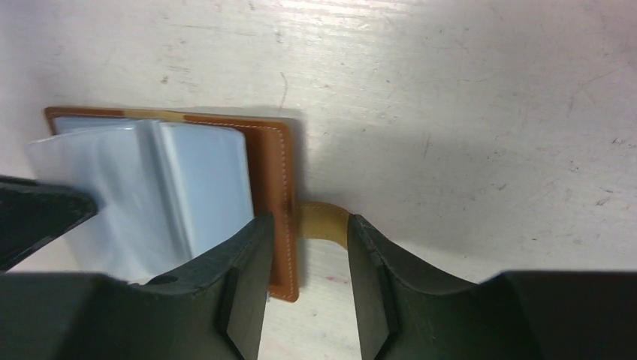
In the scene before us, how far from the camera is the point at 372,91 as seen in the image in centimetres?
13.9

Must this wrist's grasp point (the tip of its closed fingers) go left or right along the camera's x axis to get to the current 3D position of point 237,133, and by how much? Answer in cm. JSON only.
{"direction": "left", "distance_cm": 3.4}

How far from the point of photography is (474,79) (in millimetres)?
127

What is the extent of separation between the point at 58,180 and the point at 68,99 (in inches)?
1.96

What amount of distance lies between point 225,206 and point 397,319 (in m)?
0.13

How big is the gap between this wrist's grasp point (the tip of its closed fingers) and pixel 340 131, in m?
0.04

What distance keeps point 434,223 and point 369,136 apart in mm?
52

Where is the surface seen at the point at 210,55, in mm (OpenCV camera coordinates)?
(-50, -59, 154)

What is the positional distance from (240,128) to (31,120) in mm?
152

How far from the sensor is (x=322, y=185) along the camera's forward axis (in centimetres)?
16.4

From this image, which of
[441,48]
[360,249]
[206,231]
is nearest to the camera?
[360,249]

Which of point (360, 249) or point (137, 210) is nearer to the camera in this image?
point (360, 249)

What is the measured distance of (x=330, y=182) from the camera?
0.16 metres

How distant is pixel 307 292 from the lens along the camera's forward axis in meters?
0.19

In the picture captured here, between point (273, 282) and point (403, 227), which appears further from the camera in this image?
point (273, 282)

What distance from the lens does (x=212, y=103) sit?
16.4 centimetres

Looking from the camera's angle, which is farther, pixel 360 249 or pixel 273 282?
pixel 273 282

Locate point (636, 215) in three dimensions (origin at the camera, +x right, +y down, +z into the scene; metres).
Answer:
(0.128, 0.014, 0.129)

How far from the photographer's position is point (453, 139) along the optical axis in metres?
0.14

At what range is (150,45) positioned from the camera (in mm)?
161

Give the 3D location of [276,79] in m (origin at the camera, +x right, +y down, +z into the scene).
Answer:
(-0.018, -0.046, 0.150)

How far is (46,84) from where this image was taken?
19.0 cm

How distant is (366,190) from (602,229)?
0.10m

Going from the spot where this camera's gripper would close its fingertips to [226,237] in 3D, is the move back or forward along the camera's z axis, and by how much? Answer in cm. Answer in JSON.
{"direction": "forward", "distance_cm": 3.1}

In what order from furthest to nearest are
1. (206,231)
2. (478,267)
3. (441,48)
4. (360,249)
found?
(206,231)
(478,267)
(441,48)
(360,249)

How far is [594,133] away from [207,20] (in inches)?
6.57

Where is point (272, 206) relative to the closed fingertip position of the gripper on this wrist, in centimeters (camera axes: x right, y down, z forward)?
(-2.0, -0.4, 2.1)
